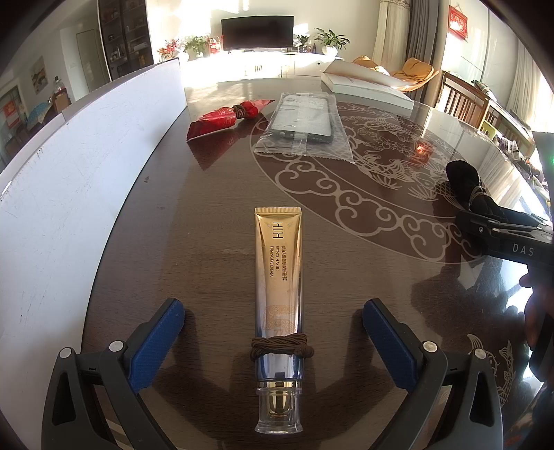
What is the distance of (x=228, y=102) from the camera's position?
0.316m

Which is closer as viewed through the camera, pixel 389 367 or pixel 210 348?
pixel 389 367

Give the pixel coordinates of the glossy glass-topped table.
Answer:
(214,221)

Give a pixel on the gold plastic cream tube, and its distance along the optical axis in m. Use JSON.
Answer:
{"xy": [277, 277], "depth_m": 0.115}

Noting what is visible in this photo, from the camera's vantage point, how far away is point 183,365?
0.098 metres

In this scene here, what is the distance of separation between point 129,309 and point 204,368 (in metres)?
0.065

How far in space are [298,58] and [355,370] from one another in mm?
2907

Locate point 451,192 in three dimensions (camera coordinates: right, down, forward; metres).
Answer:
(0.213, -0.055, 0.181)

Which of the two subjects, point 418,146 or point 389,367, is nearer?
point 389,367

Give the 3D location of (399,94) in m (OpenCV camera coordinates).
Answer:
(0.309, -0.348, 0.357)

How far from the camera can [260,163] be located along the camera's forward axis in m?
0.197

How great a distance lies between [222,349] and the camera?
0.342 feet

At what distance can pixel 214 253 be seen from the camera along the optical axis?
0.140m

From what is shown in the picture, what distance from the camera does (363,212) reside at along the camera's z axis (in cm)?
16.0

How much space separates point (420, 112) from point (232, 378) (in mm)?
612

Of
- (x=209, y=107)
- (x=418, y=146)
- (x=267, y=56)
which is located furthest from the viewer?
(x=267, y=56)

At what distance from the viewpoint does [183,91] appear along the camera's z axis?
0.290 metres

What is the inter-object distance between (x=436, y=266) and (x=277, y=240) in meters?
0.126

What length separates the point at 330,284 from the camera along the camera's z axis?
0.126 metres
